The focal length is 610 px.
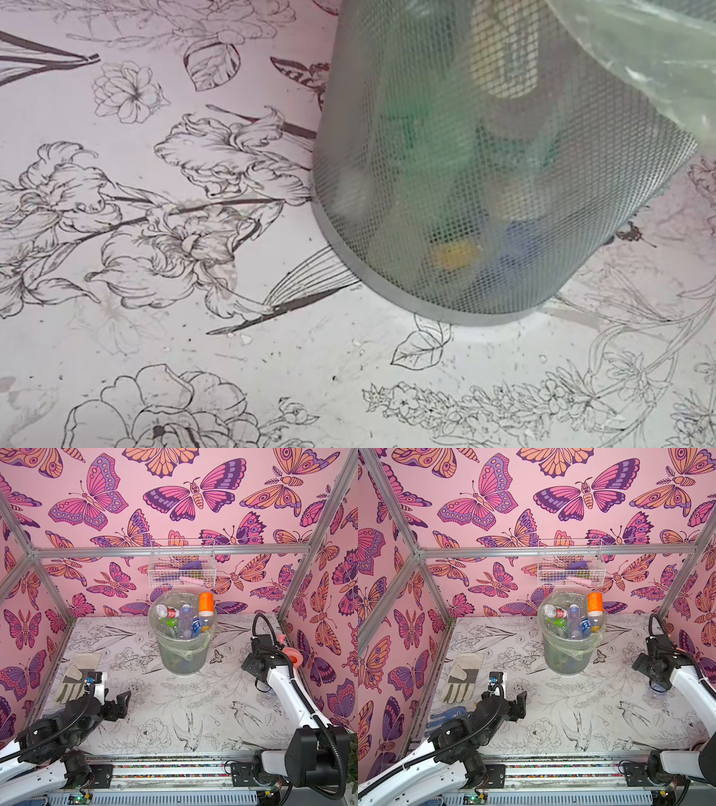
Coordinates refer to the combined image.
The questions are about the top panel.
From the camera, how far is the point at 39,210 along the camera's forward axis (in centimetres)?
39.1

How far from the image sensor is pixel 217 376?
1.147 ft

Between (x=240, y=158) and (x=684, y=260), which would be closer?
(x=240, y=158)

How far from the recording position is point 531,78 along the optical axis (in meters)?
0.283

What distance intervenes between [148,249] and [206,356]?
83 millimetres

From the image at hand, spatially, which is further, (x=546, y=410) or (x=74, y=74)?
(x=74, y=74)

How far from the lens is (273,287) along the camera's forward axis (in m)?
0.401

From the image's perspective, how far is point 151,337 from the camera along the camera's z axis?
354 mm

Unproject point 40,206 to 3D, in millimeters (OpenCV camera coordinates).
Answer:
(-206, -8, 392)

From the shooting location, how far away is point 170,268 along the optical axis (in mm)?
389

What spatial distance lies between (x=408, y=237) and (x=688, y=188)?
0.359 meters

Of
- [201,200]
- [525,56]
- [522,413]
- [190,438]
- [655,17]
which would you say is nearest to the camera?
[655,17]

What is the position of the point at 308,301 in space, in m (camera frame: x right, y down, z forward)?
(-0.035, 0.050, 0.401)

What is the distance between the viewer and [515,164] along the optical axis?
318mm

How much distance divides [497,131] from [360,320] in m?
0.154

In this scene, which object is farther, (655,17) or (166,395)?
(166,395)

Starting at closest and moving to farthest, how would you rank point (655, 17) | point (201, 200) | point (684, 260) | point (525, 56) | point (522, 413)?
1. point (655, 17)
2. point (525, 56)
3. point (522, 413)
4. point (201, 200)
5. point (684, 260)

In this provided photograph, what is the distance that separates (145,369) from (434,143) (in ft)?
0.661

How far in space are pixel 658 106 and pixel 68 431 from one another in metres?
0.319

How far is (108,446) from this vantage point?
0.307 meters

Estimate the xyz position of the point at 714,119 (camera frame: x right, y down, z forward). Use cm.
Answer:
(14.6, -3.8, 26.5)

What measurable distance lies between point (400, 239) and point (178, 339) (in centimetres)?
14.7

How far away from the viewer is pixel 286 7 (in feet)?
1.999
